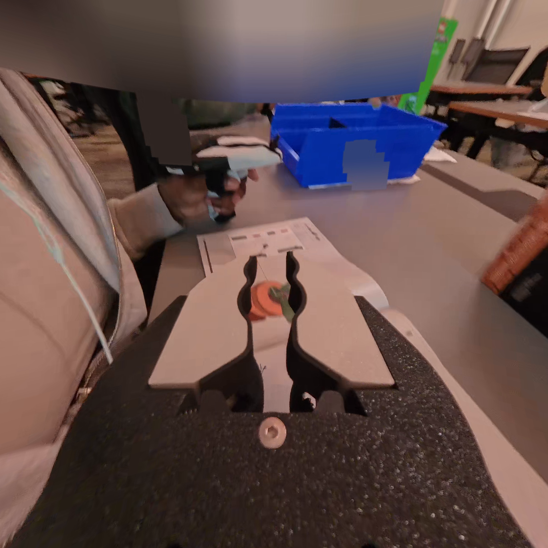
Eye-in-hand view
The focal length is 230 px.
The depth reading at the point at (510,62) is 205.8 cm.
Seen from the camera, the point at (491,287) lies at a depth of 27.0 cm.
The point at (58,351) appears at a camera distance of 15.3 cm.
